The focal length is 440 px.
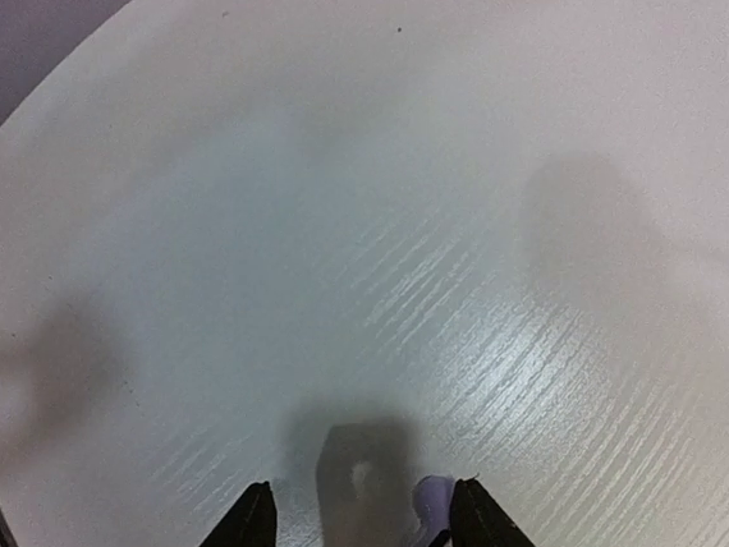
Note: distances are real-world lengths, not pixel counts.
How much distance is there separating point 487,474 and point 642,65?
0.559 feet

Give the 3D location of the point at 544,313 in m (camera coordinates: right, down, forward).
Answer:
(0.053, 0.012, 0.120)

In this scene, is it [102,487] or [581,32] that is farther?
[581,32]

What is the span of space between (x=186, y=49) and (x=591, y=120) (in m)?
0.19

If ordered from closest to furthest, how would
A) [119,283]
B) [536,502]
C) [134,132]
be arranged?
[536,502] < [119,283] < [134,132]

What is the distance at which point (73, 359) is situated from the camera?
14.2cm

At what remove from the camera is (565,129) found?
0.14 m

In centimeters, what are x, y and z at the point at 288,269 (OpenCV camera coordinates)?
(-2.4, -0.1, 13.9)

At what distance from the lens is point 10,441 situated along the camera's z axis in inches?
5.32

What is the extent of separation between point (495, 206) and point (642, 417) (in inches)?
3.14

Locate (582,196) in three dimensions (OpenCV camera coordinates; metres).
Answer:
(0.072, -0.026, 0.130)

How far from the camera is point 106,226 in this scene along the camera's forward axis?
161mm

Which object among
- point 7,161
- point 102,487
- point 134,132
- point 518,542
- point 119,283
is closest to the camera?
point 518,542

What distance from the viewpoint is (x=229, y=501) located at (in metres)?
0.12

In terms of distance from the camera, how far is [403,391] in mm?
120

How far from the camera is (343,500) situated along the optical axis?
11.2cm

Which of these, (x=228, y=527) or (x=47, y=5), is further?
(x=47, y=5)

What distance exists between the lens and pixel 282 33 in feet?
0.60

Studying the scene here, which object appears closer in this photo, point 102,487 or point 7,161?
point 102,487

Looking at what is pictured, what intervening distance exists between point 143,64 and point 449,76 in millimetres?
161

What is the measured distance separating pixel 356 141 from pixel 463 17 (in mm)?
83

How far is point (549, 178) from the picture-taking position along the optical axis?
5.29 inches
